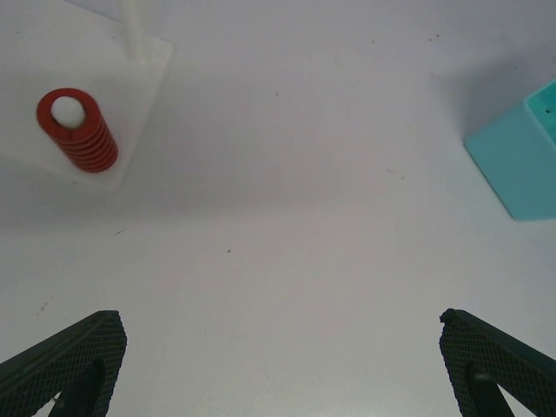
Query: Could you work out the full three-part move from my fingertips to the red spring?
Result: 10.4 cm left, then 2.4 cm up, then 11.4 cm forward
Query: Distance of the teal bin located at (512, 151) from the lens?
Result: 26.9 cm
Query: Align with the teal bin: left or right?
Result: right
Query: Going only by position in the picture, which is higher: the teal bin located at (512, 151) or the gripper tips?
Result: the teal bin located at (512, 151)
